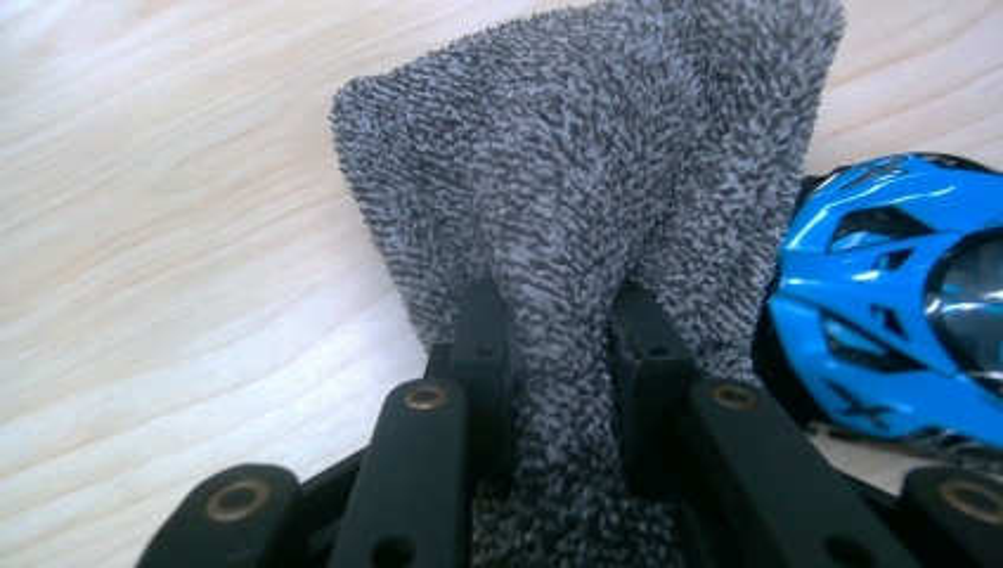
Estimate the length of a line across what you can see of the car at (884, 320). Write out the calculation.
True size ≈ 6.7 cm
Edge pixels: (884, 157), (884, 439)
Size in pixels = 439 - 157 = 282 px
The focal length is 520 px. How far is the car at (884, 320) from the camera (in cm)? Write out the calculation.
Distance from the camera = focal length · true size / size in pixels = 520 · 6.7 / 282 = 12.4 cm
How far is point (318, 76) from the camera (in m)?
0.154
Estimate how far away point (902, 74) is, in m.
0.148
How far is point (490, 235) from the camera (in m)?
0.090
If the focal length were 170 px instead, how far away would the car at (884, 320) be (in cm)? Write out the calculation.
Distance from the camera = focal length · true size / size in pixels = 170 · 6.7 / 282 = 4.0 cm
